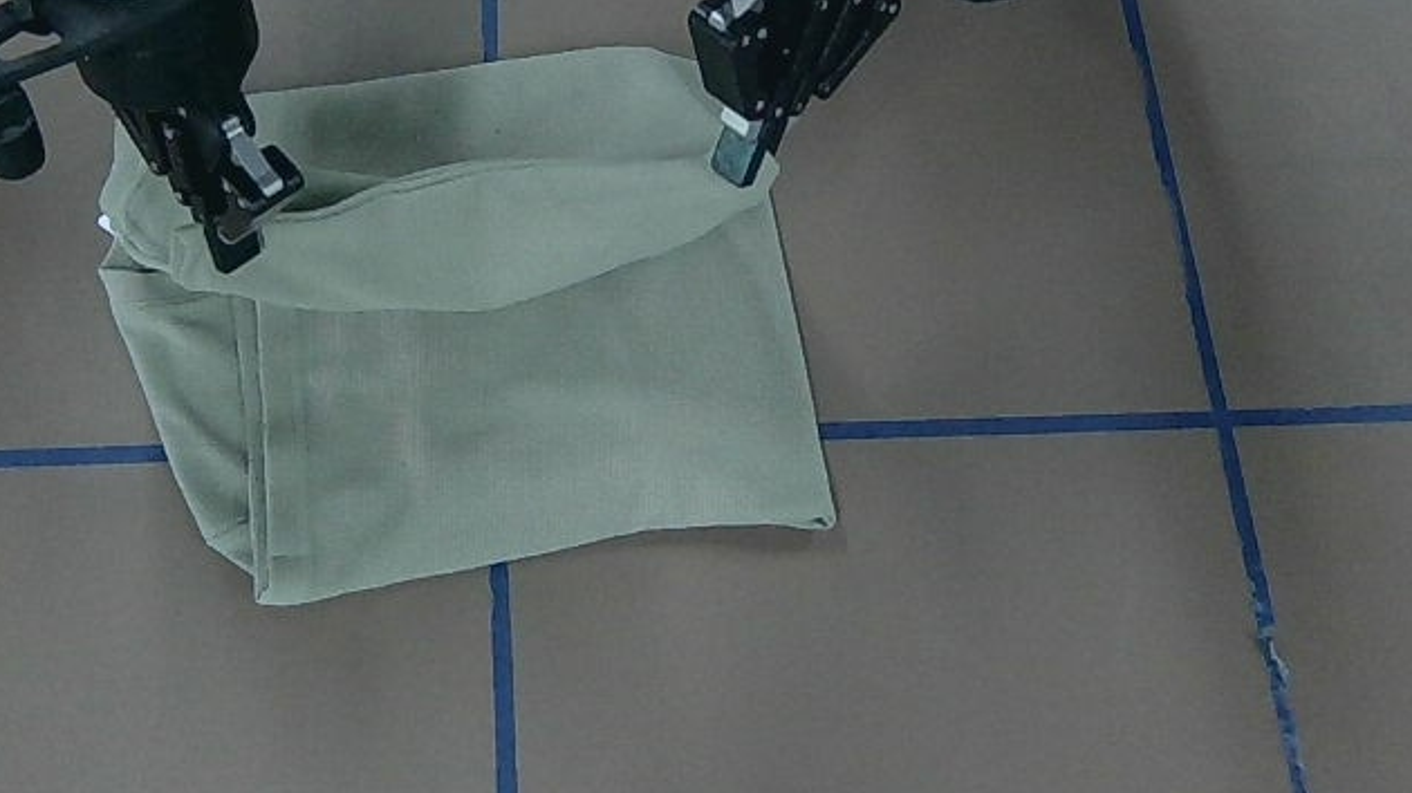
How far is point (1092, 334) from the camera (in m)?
0.876
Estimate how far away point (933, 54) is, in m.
0.952
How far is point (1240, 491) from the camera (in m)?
0.842
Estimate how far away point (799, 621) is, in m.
0.802
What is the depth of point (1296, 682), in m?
0.801
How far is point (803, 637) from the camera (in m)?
0.796
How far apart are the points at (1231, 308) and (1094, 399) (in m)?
0.103
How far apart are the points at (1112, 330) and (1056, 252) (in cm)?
5.4
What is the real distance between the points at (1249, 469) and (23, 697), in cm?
65.4
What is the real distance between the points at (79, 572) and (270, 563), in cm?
9.8
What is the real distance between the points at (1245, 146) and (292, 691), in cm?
62.8
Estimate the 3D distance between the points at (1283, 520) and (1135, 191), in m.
0.205
